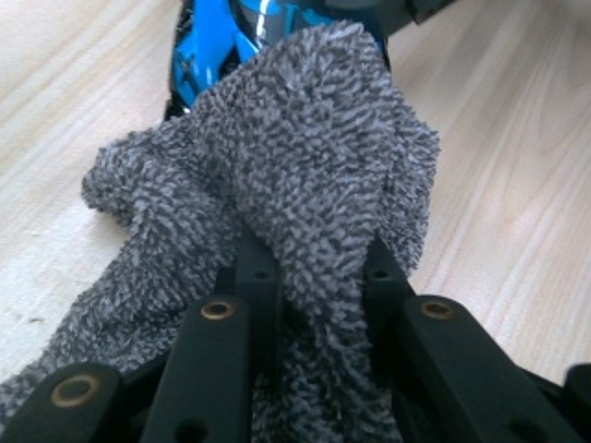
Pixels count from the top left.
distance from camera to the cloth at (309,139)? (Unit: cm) In this image, the depth of the cloth at (309,139) is roughly 7.9 centimeters.
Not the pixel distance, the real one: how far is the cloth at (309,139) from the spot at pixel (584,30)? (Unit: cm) distance from the cloth at (309,139) to the spot at pixel (584,30) is roughly 20.8 centimeters
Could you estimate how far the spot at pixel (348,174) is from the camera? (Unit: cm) From where the picture was taken, the spot at pixel (348,174) is about 7.8 centimeters away.
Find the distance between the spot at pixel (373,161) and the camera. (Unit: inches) The spot at pixel (373,161) sits 3.1 inches from the camera.
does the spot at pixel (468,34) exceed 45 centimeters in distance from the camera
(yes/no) no
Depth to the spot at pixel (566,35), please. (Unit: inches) Looking through the camera, the spot at pixel (566,35) is about 8.0 inches away.
